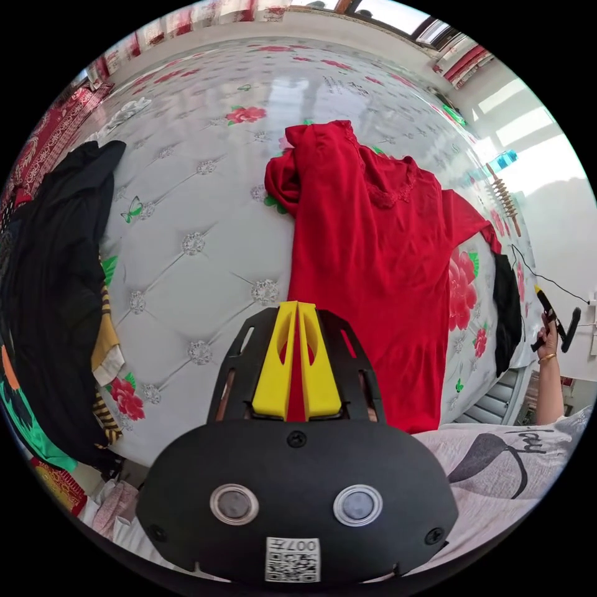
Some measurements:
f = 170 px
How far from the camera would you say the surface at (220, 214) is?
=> Approximately 25.2 centimeters.
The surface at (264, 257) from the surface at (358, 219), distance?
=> Approximately 16.8 centimeters.
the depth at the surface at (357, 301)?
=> Approximately 27.7 centimeters.
